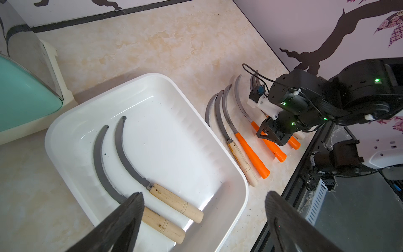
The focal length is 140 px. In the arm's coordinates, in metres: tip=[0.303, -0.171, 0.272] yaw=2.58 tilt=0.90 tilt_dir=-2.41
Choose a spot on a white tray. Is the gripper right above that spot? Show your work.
White tray: at (239, 185)
Spot straight below the gripper: (166, 187)
Offset right in the picture ≈ 0.161 m
Offset up in the picture ≈ 0.003 m
Picture right, in the arm's axes = (cos(yaw), sin(yaw)) = (cos(2.58), sin(2.58)) = (-0.846, 0.533)
Picture up, in the arm's axes = (-sin(yaw), cos(yaw)) = (-0.533, -0.846)
Move = offset right × picture right + offset up × picture up = 0.161 × (-0.846, 0.533) + 0.003 × (-0.533, -0.846) = (-0.138, 0.083) m
Target = tip + move = (0.303, -0.171) + (-0.138, 0.083) = (0.165, -0.088) m
Distance to move = √((-0.138)² + 0.083²) = 0.161 m
Lined up (within 0.02 m)? 0.161 ≥ 0.02, so no
